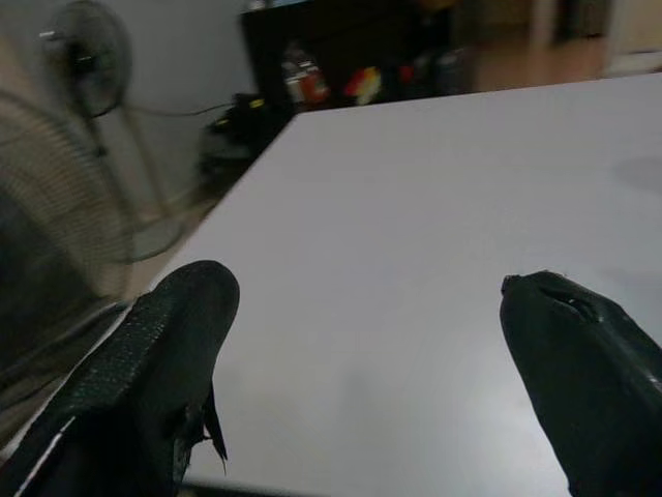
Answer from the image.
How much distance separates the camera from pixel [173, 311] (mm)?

71 mm

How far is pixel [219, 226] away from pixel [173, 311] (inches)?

16.0 in

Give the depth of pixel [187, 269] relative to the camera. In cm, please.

8.9 cm

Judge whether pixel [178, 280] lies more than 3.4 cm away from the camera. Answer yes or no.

yes

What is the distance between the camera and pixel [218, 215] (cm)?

48.5 cm

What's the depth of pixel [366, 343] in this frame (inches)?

11.2 in

